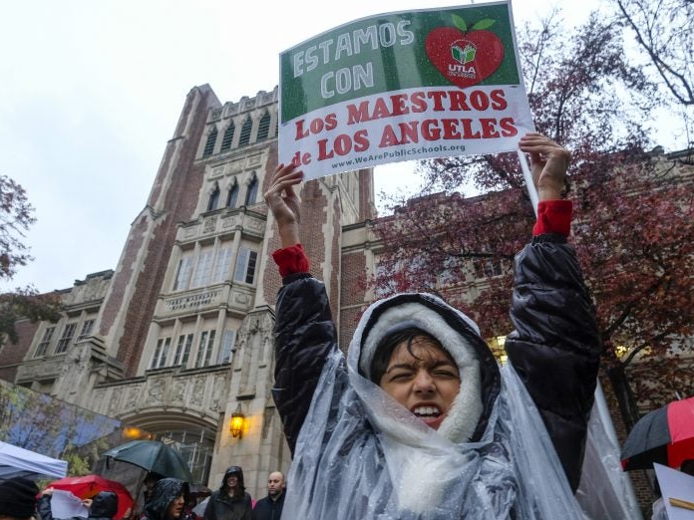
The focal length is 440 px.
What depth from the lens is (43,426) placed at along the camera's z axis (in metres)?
10.2

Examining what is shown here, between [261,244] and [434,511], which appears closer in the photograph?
[434,511]

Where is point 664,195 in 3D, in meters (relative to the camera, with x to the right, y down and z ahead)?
(6.82, -1.38, 9.22)

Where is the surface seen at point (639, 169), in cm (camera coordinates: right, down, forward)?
(704, -217, 1036)

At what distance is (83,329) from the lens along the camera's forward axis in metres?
19.9

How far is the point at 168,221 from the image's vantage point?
2054 centimetres

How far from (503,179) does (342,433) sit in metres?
11.0

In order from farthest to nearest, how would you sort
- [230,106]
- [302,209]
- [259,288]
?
1. [230,106]
2. [302,209]
3. [259,288]

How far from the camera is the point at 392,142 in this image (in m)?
2.94

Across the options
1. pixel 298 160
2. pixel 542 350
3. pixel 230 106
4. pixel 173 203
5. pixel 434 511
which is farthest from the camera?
pixel 230 106

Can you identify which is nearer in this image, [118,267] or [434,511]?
[434,511]

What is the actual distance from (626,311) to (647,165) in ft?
12.7

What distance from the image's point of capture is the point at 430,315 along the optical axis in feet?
5.30

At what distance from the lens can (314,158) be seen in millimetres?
2867

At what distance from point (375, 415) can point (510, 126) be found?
2375mm

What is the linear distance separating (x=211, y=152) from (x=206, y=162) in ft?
3.02

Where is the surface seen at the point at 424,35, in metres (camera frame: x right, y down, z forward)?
(0.58, -1.69, 3.29)

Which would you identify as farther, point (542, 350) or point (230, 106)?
point (230, 106)

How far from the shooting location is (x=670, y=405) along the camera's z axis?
13.6 ft

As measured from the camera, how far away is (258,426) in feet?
36.5

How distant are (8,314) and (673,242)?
2257 centimetres

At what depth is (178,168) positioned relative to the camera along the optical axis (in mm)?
23029

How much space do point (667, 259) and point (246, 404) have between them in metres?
10.3
